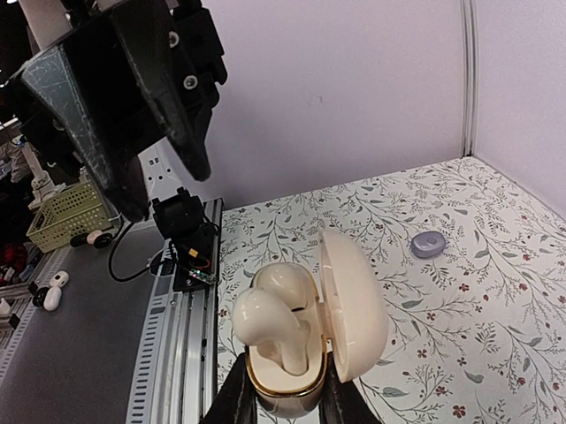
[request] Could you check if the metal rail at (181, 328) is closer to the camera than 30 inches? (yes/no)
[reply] Yes
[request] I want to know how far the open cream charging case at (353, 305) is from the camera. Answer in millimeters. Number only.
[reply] 69
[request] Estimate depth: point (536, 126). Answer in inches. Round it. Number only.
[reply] 20
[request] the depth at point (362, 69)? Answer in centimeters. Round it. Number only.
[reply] 65
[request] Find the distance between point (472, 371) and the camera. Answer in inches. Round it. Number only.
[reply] 11
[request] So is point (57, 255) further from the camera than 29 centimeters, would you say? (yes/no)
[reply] Yes
